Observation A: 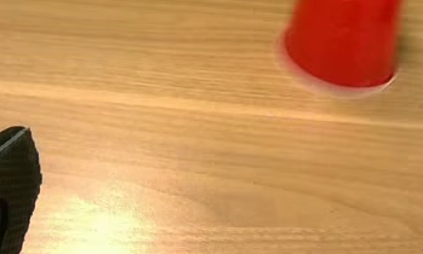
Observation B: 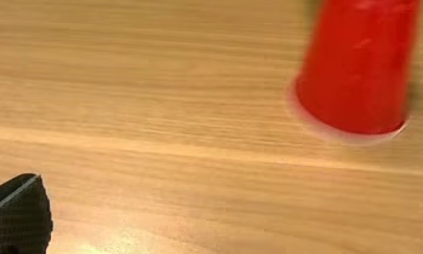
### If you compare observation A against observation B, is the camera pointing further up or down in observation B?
up

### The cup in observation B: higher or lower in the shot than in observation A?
lower

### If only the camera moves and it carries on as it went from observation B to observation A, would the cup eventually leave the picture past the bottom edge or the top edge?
the top edge

